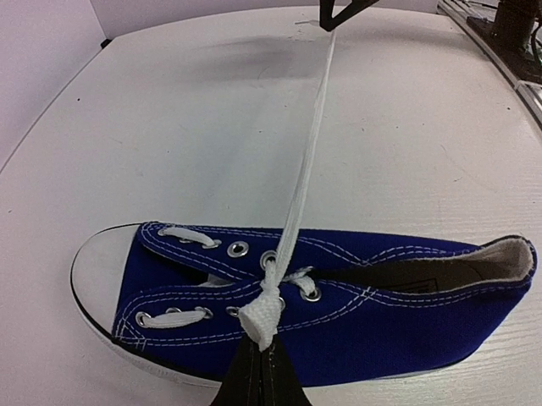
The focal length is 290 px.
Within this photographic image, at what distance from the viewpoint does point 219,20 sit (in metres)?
0.456

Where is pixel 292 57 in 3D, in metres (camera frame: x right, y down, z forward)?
(0.036, -0.173, 0.327)

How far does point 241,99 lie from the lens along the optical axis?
0.286 meters

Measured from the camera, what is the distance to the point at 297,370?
0.113 metres

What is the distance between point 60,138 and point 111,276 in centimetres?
28.3

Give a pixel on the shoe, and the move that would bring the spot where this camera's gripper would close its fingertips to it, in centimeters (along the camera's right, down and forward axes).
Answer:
(381, 288), offset (5.2, -1.2, 2.4)

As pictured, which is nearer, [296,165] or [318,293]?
[318,293]

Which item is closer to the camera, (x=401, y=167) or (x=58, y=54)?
(x=401, y=167)

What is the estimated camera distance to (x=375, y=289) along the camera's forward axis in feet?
0.382

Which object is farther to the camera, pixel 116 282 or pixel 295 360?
pixel 116 282

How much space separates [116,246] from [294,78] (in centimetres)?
24.7

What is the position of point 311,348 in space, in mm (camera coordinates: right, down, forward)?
(21, 67, 115)

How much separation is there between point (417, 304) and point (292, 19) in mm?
453

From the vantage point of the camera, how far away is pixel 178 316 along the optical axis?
0.408 ft

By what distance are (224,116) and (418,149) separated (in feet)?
0.596

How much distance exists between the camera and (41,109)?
413 mm

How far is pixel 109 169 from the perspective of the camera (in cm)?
25.6

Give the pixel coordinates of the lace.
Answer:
[309, 144]

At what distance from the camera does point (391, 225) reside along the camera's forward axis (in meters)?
0.181
